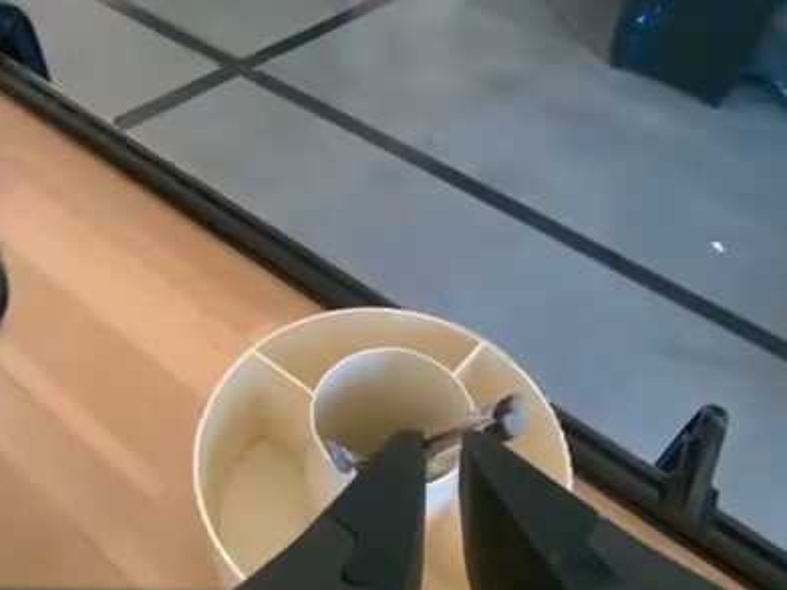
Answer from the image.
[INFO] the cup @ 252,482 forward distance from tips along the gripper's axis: 18.7 centimetres
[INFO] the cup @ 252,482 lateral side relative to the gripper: left
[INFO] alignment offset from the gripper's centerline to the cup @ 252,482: left by 7.6 centimetres; down by 11.4 centimetres
